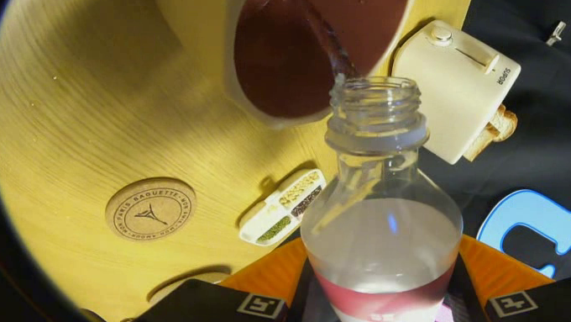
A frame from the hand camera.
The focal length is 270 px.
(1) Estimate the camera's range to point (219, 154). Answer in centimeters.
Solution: 25.1 centimeters.
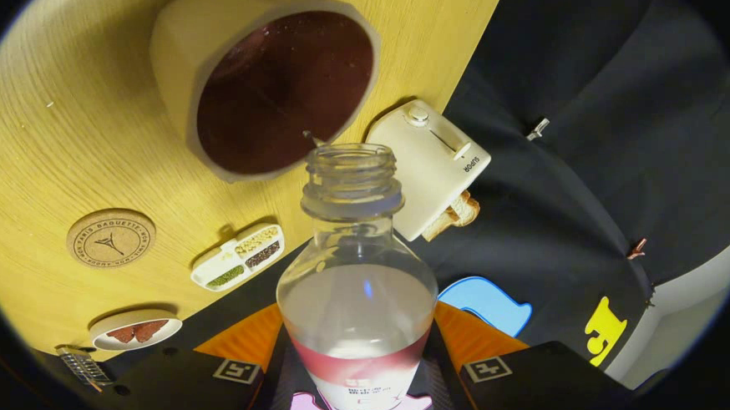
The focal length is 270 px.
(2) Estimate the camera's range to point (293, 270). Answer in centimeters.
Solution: 10.2 centimeters.
